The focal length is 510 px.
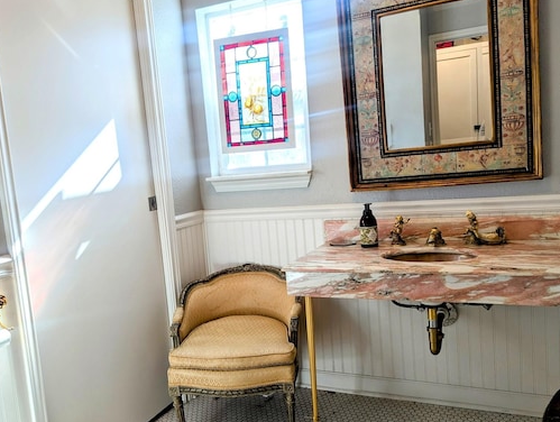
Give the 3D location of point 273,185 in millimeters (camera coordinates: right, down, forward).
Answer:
(-38, -135, 2784)

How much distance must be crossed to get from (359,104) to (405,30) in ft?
1.26

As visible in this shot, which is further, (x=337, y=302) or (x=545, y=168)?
(x=337, y=302)

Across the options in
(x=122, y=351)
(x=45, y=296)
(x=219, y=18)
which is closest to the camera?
(x=45, y=296)

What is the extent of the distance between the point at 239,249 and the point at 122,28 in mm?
1299

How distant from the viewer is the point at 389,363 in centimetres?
265

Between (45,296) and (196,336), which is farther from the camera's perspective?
(196,336)

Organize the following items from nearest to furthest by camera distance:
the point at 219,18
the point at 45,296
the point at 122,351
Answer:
1. the point at 45,296
2. the point at 122,351
3. the point at 219,18

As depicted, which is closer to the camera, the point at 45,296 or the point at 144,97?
the point at 45,296

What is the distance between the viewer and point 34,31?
2.04 metres

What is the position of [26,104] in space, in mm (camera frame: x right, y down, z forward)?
(-992, -414, 1994)

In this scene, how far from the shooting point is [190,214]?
2.85 meters

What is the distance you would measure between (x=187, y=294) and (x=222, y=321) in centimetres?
23

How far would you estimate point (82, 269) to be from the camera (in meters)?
2.21

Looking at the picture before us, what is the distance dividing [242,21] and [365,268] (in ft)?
5.31

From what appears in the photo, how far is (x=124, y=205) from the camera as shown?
2.46 m

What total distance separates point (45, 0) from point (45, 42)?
6.7 inches

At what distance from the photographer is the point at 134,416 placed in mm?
2459

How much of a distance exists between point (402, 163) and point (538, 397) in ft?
4.07

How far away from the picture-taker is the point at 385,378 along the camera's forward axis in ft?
8.76

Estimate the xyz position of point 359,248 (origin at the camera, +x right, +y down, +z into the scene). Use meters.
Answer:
(0.36, 0.17, 2.37)

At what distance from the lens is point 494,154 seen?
231 centimetres

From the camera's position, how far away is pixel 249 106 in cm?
284
